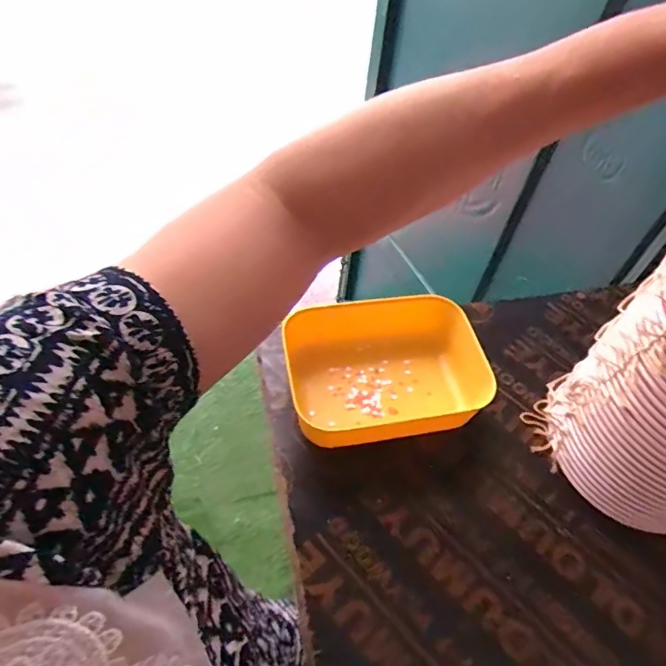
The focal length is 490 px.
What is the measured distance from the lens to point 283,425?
0.472 metres

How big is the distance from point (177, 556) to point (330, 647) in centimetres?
19.1

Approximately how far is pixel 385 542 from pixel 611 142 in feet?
1.998

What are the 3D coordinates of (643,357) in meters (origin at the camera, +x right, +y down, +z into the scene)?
(0.229, 0.018, 0.358)

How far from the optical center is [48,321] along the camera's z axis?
0.207 metres

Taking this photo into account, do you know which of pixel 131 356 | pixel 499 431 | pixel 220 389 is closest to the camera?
pixel 131 356

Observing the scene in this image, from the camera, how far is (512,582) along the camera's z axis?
0.406m

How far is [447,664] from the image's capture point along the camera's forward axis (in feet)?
1.203

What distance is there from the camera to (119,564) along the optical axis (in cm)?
21.6

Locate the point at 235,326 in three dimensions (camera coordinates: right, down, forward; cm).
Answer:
(-5.5, -0.4, 27.7)

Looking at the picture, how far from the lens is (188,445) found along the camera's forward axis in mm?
1245

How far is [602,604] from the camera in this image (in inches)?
15.39

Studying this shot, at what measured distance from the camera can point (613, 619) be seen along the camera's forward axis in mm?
383

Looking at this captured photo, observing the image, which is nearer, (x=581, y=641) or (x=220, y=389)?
(x=581, y=641)

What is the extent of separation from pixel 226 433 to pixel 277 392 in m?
0.870

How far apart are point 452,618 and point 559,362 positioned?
0.969ft

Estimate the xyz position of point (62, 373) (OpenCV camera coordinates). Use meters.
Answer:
(-0.111, 0.016, 0.199)

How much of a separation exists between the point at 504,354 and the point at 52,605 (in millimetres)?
495

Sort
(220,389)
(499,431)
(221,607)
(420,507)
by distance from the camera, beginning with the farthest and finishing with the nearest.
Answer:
(220,389) → (499,431) → (420,507) → (221,607)

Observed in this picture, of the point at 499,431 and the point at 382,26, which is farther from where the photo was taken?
the point at 382,26

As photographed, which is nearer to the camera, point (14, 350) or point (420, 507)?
point (14, 350)

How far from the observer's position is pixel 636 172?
0.676m

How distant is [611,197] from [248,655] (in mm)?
738
